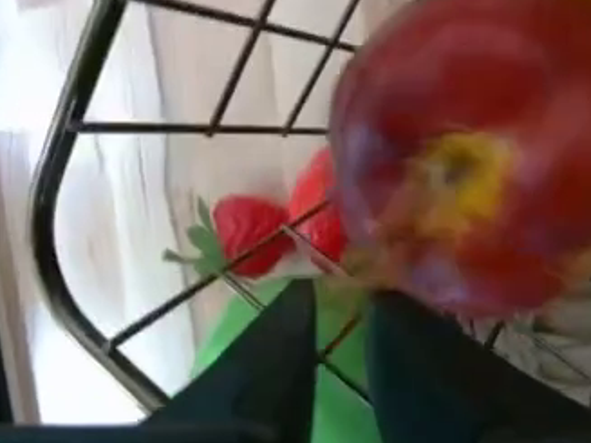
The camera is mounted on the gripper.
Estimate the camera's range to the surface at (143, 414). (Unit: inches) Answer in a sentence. The surface at (143, 414) lies at roughly 11.2 in from the camera.
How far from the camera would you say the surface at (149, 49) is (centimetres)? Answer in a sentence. From where the picture was taken, the surface at (149, 49) is about 23.8 cm away.
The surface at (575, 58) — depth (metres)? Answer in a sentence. Along the camera's viewing axis, the surface at (575, 58) is 0.099 m out.
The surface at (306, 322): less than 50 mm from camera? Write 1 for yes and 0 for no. 0
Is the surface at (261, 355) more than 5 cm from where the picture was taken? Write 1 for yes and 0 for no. 1
